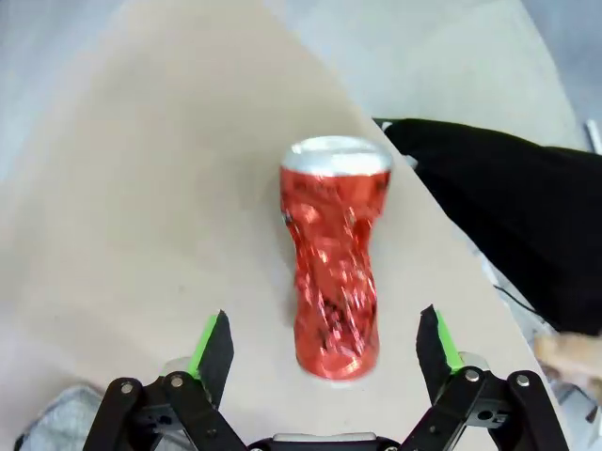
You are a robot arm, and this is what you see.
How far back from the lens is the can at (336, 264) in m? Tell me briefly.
0.153 meters.
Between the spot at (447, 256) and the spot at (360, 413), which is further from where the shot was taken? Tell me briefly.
I'd go with the spot at (360, 413).
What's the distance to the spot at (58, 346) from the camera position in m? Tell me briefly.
Roughly 0.190 meters.
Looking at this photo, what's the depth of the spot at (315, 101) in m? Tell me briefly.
About 0.169 meters from the camera.
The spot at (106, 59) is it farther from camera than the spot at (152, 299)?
Nope
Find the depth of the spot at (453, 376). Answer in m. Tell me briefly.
The depth is 0.096 meters.
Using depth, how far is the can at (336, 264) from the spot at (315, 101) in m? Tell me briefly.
That's roughly 0.085 meters.
